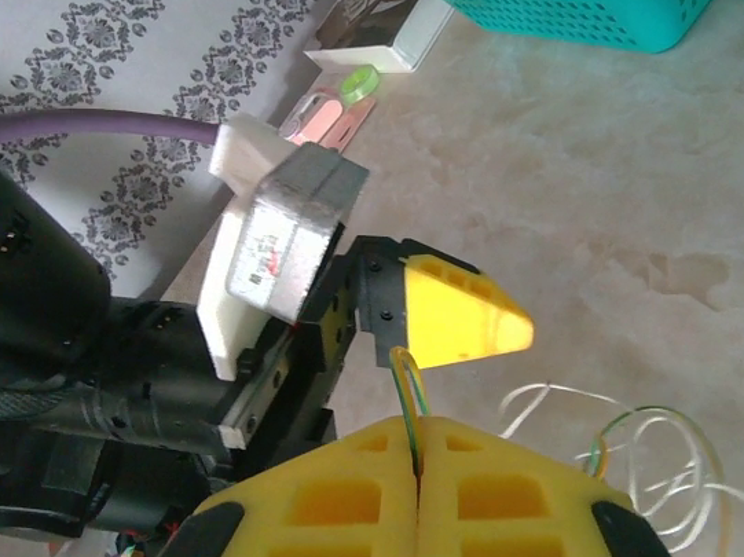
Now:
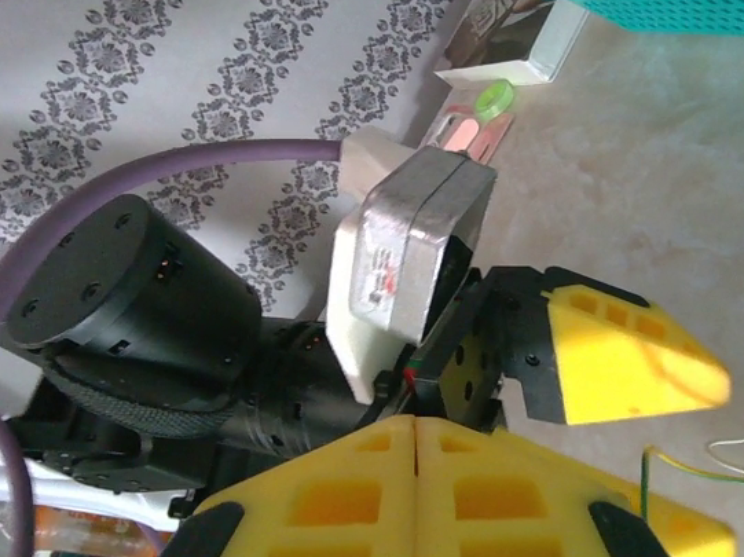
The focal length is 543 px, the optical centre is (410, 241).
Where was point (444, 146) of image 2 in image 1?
[308, 126]
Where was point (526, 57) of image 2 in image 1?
[390, 43]
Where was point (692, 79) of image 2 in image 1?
[533, 77]
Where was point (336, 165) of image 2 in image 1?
[194, 137]
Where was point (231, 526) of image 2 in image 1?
on the gripper
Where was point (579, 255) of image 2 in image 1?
[422, 232]
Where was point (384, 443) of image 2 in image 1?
on the gripper
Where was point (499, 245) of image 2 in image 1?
[351, 223]
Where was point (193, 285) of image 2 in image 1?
moved
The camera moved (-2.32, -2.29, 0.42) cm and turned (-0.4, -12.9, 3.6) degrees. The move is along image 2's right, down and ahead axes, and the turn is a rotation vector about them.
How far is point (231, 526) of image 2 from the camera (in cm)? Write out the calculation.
Match in image 1: it moves with the camera, so can't triangulate
Estimated depth ≈ 5.9 cm
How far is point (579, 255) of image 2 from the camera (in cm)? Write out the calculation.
Match in image 1: (422, 232)
Lens distortion: small
With the camera's turn undone = (422, 232) rotated by (0.4, 12.9, -3.6) degrees = (546, 223)
Shift in x = 546 − 579 = -33 px
Pixels from centre = 546 − 410 = 136 px
Depth = (focal length × move right − pixels from centre × move ahead) ÷ shift = (543 × (-2.32) − 136 × 0.42) ÷ (-33) = (-1259.76 − 57.12) ÷ (-33) = -1316.88 ÷ (-33) = 39.9 cm
